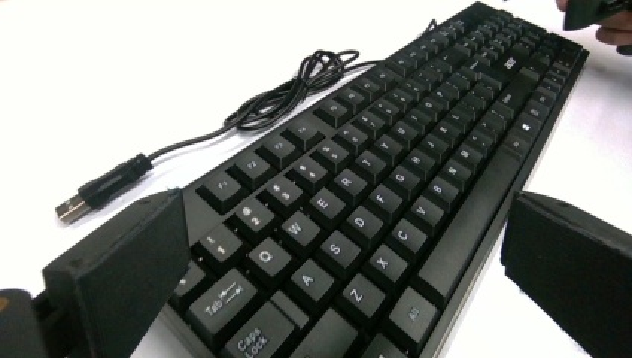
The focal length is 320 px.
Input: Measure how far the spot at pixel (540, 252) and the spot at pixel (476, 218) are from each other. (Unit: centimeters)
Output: about 9.4 cm
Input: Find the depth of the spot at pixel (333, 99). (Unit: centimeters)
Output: about 20.9 cm
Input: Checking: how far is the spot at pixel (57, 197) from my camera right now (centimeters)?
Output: about 16.0 cm
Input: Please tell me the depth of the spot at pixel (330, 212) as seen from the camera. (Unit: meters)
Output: about 0.152 m
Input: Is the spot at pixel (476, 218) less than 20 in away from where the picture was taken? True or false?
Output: true
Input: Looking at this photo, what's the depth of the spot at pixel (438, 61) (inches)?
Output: about 10.2 in
